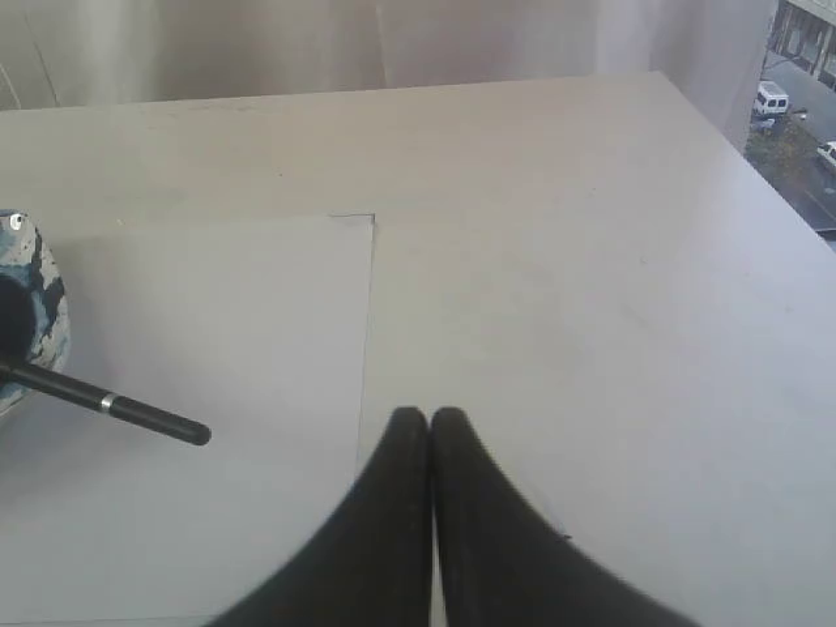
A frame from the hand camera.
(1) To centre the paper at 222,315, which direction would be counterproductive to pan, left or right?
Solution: Right.
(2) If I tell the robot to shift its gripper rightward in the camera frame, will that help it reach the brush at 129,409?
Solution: No.
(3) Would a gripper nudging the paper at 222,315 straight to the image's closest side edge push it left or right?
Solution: Left.
